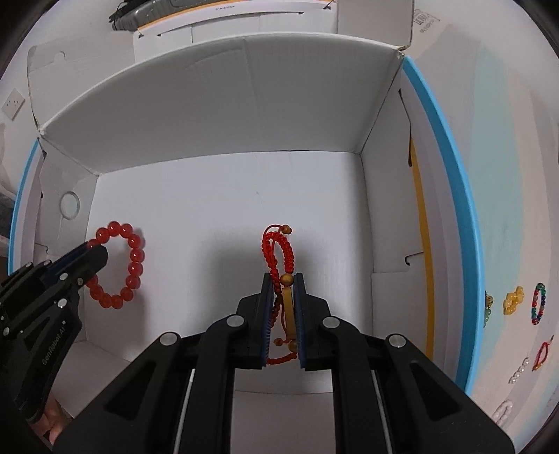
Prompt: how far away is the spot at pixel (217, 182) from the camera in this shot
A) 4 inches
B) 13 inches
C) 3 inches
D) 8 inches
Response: D

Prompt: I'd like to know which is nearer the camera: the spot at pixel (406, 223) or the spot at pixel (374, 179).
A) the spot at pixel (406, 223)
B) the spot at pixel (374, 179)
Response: A

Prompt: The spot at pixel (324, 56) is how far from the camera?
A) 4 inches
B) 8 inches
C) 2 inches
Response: A

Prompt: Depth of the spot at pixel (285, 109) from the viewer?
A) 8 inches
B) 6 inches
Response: B

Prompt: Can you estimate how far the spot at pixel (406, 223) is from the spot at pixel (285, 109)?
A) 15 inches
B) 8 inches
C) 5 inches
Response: C

